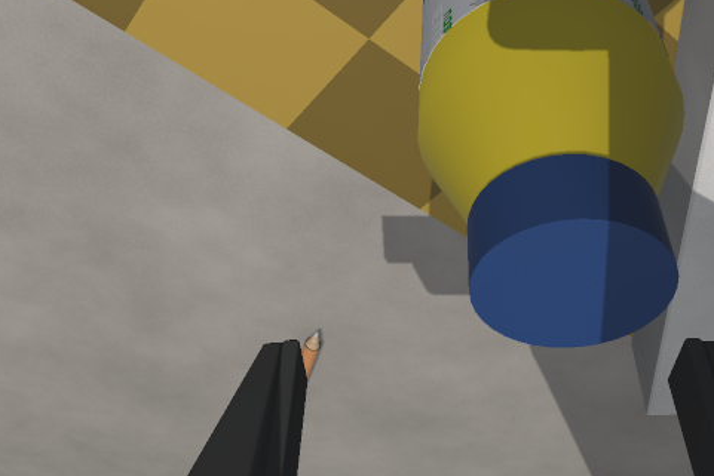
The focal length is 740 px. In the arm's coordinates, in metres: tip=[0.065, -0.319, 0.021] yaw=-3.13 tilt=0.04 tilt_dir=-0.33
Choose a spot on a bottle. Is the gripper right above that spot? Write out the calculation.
Bottle: pixel (547, 100)
Spot straight below the gripper: (486, 317)
Error right in the image: about 0.009 m
Error up in the image: about 0.025 m
Image right, in the arm's axes = (cos(yaw), sin(yaw)) = (cos(-3.13), sin(-3.13)) = (-1.000, -0.012)
Image up, in the arm's axes = (-sin(yaw), cos(yaw)) = (0.012, -1.000)
Move = error right * image right + error up * image up = 0.009 * (-1.000, -0.012) + 0.025 * (0.012, -1.000) = (-0.009, -0.025) m
New position = tip + move = (0.065, -0.319) + (-0.009, -0.025) = (0.056, -0.344) m
Distance to move = sqrt((-0.009)^2 + (-0.025)^2) = 0.027 m
Lined up (within 0.02 m)? 0.027 >= 0.02, so no
